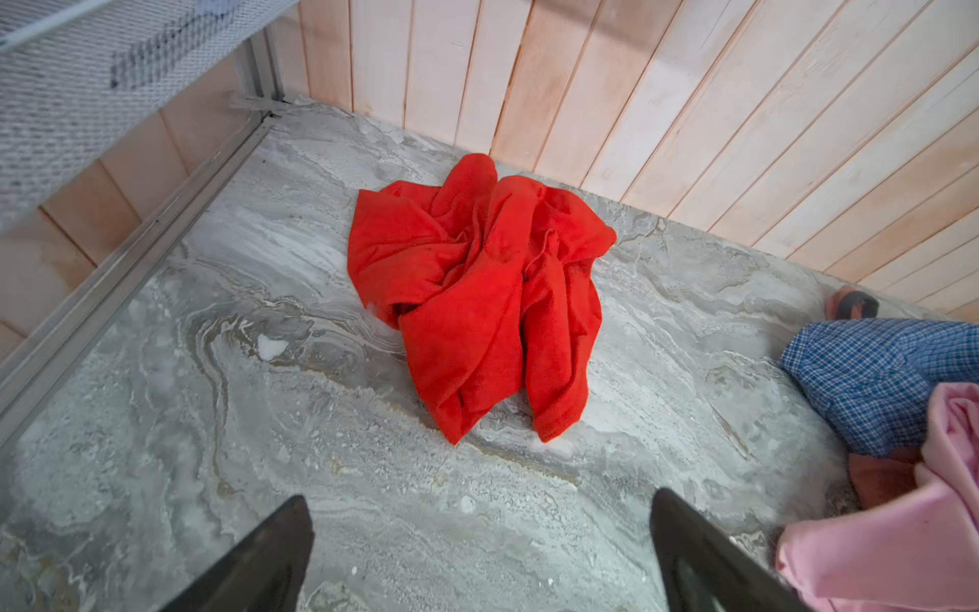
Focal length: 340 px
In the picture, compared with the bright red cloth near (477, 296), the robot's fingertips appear lower.
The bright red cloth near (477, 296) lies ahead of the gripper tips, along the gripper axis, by 154 mm.
